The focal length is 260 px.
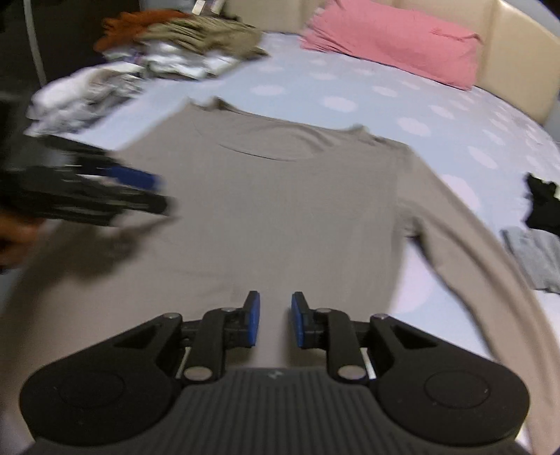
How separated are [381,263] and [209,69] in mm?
600

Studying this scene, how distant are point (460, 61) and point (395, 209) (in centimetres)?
95.1

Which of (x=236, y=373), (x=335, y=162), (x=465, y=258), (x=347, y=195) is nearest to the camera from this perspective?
(x=236, y=373)

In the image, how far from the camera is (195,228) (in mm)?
236

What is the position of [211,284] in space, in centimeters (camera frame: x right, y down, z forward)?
(-5.2, 3.9, 19.8)

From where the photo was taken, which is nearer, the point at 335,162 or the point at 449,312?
the point at 449,312

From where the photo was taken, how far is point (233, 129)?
356 millimetres

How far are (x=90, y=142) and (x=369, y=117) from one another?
1.634 feet

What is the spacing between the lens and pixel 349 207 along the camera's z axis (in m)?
0.26

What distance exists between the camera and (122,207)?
0.542 ft

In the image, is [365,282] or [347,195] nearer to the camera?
[365,282]

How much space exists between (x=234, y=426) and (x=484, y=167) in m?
0.50

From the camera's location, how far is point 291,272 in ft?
0.68

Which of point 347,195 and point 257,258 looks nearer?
point 257,258

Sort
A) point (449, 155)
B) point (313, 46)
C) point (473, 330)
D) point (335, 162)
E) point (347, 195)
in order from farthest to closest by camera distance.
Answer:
1. point (313, 46)
2. point (449, 155)
3. point (335, 162)
4. point (347, 195)
5. point (473, 330)

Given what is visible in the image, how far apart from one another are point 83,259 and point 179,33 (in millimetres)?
588

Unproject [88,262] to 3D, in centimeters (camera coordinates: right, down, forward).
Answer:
(-18.6, 2.7, 20.6)

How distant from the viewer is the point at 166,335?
0.07 meters

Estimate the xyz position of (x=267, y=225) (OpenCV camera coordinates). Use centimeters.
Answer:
(-1.0, -0.9, 23.9)

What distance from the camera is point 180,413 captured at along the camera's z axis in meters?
0.04

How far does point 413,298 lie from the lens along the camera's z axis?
19.1 centimetres

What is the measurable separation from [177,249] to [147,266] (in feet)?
0.10

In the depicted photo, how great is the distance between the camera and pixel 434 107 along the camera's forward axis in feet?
1.61
